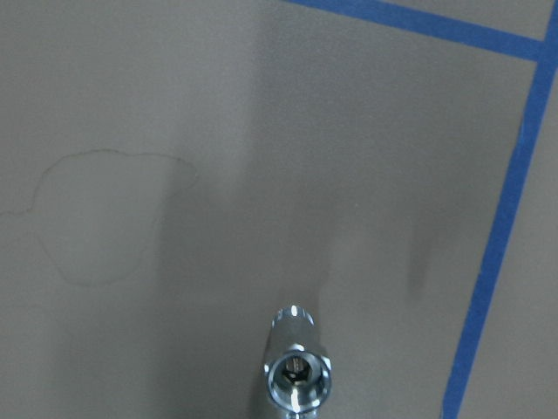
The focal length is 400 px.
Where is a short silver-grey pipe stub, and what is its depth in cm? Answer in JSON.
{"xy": [297, 364], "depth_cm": 16.1}
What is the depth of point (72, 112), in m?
0.20
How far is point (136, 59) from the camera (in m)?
0.19
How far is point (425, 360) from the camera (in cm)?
20.6
